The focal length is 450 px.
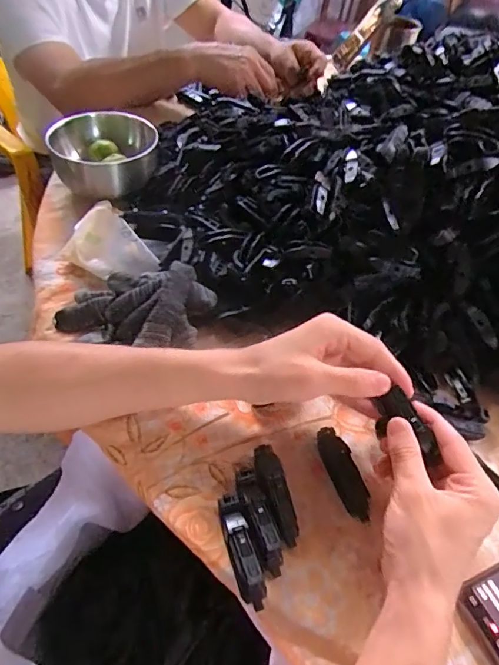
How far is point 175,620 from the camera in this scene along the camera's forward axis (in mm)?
511

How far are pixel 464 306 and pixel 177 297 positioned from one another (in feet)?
0.900

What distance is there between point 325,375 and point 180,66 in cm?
55.1

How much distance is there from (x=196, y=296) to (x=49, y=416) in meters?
0.163

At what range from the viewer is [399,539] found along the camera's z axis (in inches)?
11.50

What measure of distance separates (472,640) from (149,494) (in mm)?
247

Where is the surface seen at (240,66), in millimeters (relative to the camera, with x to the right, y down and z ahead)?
(-14, -398, 673)

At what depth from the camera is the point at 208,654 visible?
0.484m

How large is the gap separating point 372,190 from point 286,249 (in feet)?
0.376

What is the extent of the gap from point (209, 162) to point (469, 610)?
0.491 metres

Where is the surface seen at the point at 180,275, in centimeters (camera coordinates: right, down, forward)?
(-6.4, -5.2, 41.4)

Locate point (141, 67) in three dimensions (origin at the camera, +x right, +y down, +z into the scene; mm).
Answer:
(-156, -383, 650)

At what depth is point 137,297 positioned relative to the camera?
41.0cm

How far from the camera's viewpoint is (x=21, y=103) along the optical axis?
2.677 feet

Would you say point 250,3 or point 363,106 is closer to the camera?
point 363,106

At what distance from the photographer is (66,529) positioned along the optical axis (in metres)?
0.490

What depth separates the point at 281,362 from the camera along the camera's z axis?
1.082 ft

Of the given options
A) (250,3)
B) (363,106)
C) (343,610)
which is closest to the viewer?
(343,610)

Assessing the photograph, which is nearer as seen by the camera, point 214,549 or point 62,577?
point 214,549

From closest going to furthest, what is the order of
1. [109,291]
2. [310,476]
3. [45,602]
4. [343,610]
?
[343,610], [310,476], [109,291], [45,602]

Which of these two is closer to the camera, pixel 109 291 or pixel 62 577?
pixel 109 291

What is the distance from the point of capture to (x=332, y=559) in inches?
12.99

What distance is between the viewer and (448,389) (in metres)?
0.430
